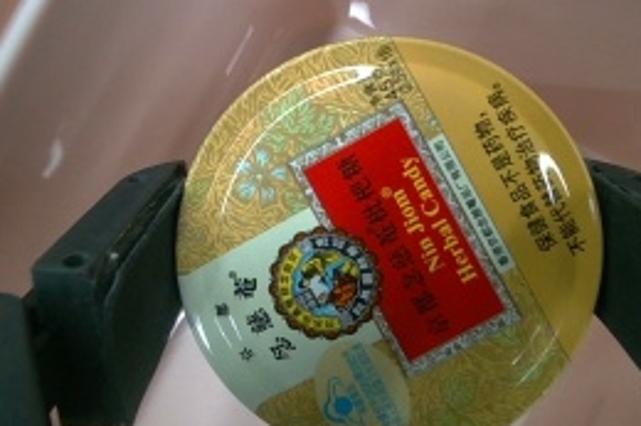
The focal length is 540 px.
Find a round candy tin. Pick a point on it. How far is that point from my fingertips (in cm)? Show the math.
Where the fingertips would meet: at (371, 198), depth ≈ 11.4 cm
Round candy tin: at (388, 245), depth ≈ 8.3 cm
Ahead = object depth - fingertip depth = 8.3 - 11.4 = -3.1 cm
Right of the fingertips ≈ 0.0 cm
Down from the fingertips ≈ 0.5 cm
Distance = √(ahead² + right² + down²) = √((-3.1)² + 0.0² + 0.5²) = 3.1 cm
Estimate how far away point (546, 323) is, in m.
0.083
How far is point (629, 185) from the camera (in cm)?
8.5
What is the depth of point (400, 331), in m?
0.083
